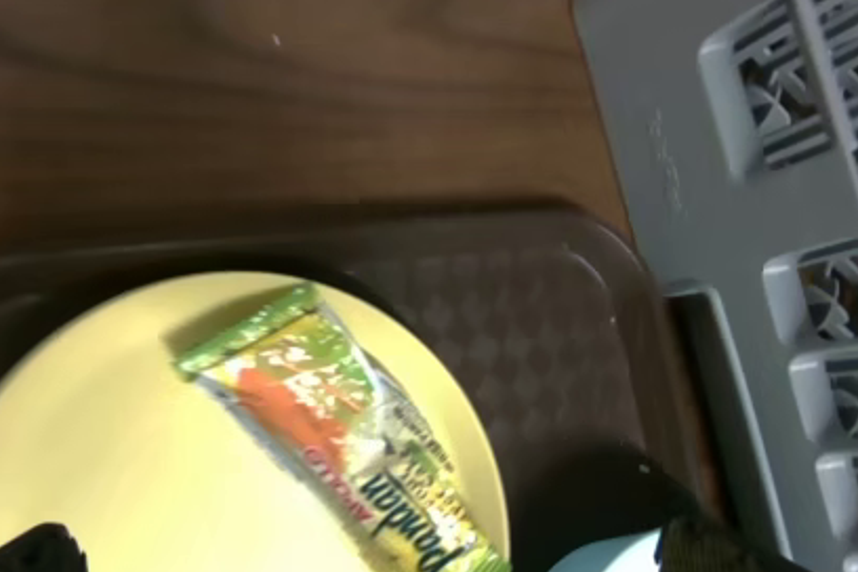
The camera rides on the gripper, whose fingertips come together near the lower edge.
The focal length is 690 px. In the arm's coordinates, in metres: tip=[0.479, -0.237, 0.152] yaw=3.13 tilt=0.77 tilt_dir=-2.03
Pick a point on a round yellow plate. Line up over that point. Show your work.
Round yellow plate: pixel (108, 493)
Where the gripper would land: (185, 503)
Offset right in the image ≈ -0.025 m
Offset up in the image ≈ 0.004 m
Image right, in the arm's axes = (cos(yaw), sin(yaw)) = (cos(3.13), sin(3.13)) = (-1.000, 0.012)
Image up, in the arm's axes = (-sin(yaw), cos(yaw)) = (-0.012, -1.000)
Move = offset right · image right + offset up · image up = -0.025 · (-1.000, 0.012) + 0.004 · (-0.012, -1.000) = (0.025, -0.004) m
Target = tip + move = (0.479, -0.237) + (0.025, -0.004) = (0.504, -0.241) m
Length of the move = √(0.025² + (-0.004)²) = 0.025 m
Lined up to begin with (within 0.02 m)? 0.025 ≥ 0.02, so no
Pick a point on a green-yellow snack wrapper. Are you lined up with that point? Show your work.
Green-yellow snack wrapper: pixel (341, 451)
Where the gripper would land: (185, 503)
Offset right in the image ≈ 0.053 m
Offset up in the image ≈ 0.019 m
Image right, in the arm's axes = (cos(yaw), sin(yaw)) = (cos(3.13), sin(3.13)) = (-1.000, 0.012)
Image up, in the arm's axes = (-sin(yaw), cos(yaw)) = (-0.012, -1.000)
Move = offset right · image right + offset up · image up = 0.053 · (-1.000, 0.012) + 0.019 · (-0.012, -1.000) = (-0.053, -0.018) m
Target = tip + move = (0.479, -0.237) + (-0.053, -0.018) = (0.426, -0.255) m
Length of the move = √((-0.053)² + (-0.018)²) = 0.056 m
Lined up (within 0.02 m)? 0.056 ≥ 0.02, so no
